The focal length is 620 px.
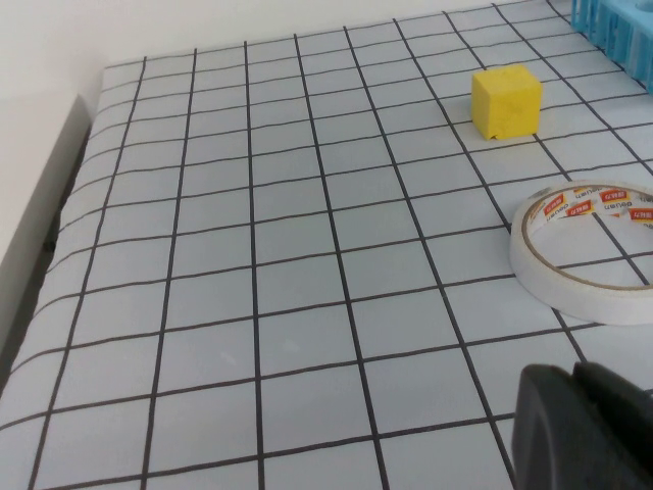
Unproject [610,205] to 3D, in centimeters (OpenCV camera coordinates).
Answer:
(16.8, -2.8, 37.4)

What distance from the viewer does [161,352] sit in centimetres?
32.8

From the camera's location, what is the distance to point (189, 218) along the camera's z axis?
0.42m

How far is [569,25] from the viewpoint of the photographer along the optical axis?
2.046 feet

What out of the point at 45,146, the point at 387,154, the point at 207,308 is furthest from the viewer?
the point at 45,146

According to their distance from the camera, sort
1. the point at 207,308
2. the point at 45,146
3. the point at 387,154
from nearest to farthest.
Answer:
1. the point at 207,308
2. the point at 387,154
3. the point at 45,146

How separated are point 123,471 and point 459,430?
148mm

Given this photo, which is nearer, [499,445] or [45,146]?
[499,445]

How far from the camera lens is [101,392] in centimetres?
31.1

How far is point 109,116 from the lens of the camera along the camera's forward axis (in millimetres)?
566

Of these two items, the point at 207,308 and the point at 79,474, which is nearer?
the point at 79,474

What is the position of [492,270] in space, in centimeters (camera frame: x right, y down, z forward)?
(9.2, 1.0, 35.2)

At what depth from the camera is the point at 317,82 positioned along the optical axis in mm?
578

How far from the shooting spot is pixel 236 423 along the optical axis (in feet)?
0.94

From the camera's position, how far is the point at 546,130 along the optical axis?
0.47m

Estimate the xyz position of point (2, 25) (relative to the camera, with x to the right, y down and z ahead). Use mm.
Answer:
(-334, -233, 638)

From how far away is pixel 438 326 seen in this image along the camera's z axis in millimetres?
322

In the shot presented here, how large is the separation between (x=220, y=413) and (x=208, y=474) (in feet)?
0.10

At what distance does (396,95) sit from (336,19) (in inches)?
7.31

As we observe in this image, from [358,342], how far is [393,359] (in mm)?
21

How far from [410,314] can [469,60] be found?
0.34 metres

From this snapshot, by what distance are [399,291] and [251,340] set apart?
0.282 feet
